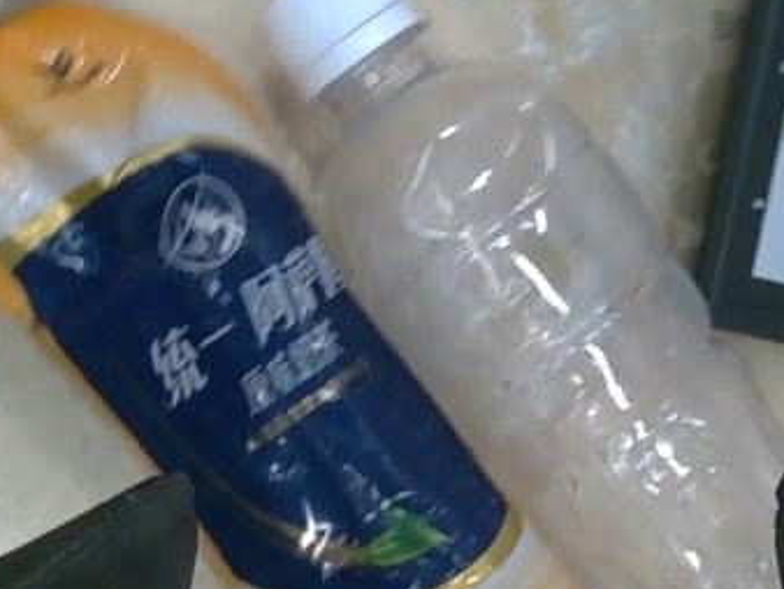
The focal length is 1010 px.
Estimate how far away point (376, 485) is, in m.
0.205
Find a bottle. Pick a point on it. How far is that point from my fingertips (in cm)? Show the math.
Where the fingertips would meet: pixel (479, 554), depth ≈ 14.8 cm
Bottle: pixel (128, 223), depth ≈ 19.1 cm
Ahead = object depth - fingertip depth = 19.1 - 14.8 = 4.3 cm
Right of the fingertips ≈ -6.7 cm
Down from the fingertips ≈ -5.5 cm
Total distance = √(ahead² + right² + down²) = √(4.3² + (-6.7)² + (-5.5)²) = 9.7 cm
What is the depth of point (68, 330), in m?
0.196
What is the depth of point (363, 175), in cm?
20.8
